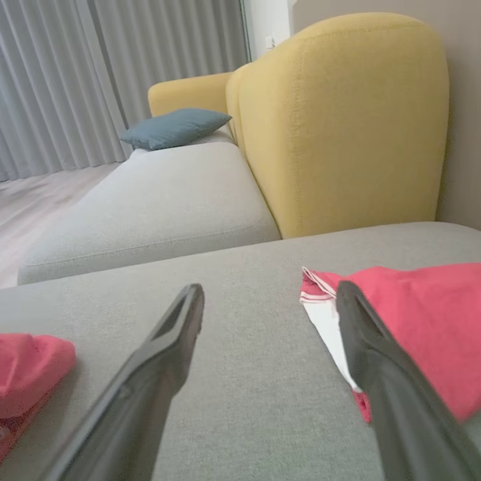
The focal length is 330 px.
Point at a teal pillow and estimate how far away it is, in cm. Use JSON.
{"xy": [183, 125], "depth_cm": 165.7}
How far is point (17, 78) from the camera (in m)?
3.063
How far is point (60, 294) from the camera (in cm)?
43.9
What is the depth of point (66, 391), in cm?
28.2
